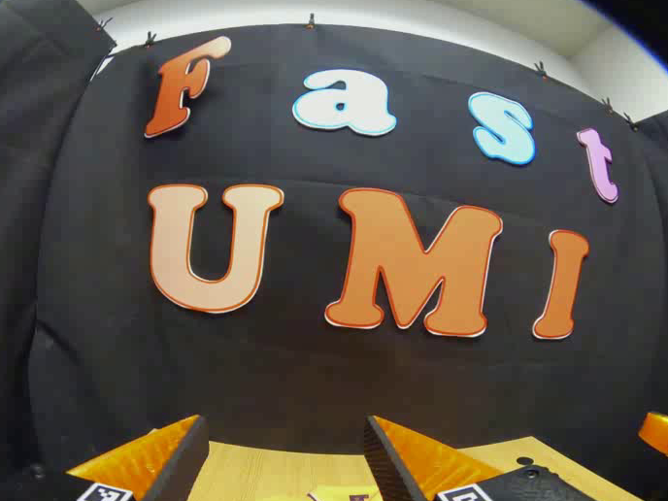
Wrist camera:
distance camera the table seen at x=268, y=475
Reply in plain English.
Measured from the camera, the table seen at x=268, y=475 is 487 mm away.
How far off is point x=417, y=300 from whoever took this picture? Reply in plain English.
The estimated depth of point x=417, y=300 from the camera is 615 mm.
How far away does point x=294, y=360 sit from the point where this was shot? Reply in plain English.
Relative to the camera, point x=294, y=360 sits at a depth of 609 mm.
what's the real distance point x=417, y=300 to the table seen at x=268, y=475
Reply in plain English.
A string stretched from point x=417, y=300 to the table seen at x=268, y=475 would measure 536 mm.
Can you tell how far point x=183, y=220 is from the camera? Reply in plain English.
The depth of point x=183, y=220 is 607 mm.
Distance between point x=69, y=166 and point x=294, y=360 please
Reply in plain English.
As the crow flies, point x=69, y=166 to point x=294, y=360 is 791 mm.
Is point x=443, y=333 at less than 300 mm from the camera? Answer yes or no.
No.
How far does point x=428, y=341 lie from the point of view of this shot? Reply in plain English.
Point x=428, y=341 appears at a camera distance of 612 mm.
